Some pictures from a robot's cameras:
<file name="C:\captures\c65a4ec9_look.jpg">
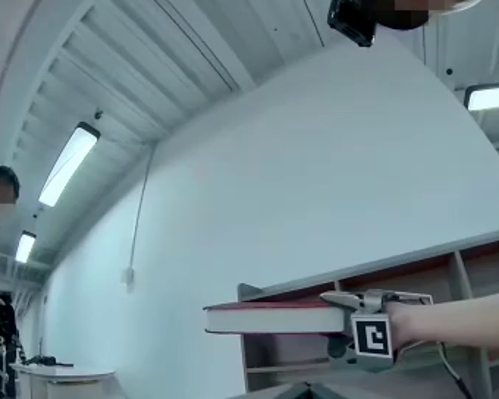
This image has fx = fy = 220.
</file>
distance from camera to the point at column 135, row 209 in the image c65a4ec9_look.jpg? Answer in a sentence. The depth is 1.801 meters.
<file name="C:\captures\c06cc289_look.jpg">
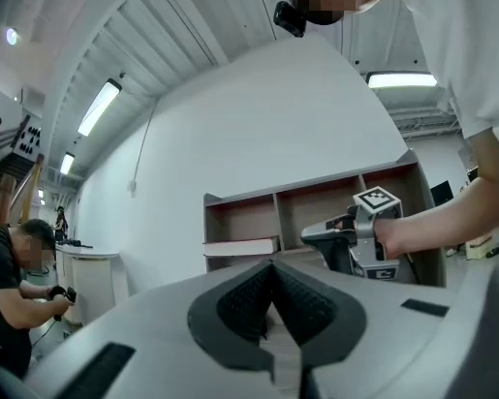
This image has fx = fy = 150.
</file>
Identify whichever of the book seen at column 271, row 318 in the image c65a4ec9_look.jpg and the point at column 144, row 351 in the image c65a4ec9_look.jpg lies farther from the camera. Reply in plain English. Farther: the point at column 144, row 351 in the image c65a4ec9_look.jpg
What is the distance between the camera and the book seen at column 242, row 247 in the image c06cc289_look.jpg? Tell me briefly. 0.494 meters from the camera.
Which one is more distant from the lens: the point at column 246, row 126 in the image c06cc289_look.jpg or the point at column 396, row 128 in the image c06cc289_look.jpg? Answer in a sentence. The point at column 246, row 126 in the image c06cc289_look.jpg is farther.
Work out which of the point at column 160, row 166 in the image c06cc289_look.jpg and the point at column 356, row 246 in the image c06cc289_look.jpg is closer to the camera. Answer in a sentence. It's the point at column 356, row 246 in the image c06cc289_look.jpg.
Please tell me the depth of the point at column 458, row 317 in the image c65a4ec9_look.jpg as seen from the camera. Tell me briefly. About 0.153 meters from the camera.
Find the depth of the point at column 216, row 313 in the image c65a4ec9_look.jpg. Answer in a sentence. The camera is 0.355 meters from the point at column 216, row 313 in the image c65a4ec9_look.jpg.
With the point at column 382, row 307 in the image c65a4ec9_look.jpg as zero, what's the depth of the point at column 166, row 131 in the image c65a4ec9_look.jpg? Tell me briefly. Something like 1.867 meters.
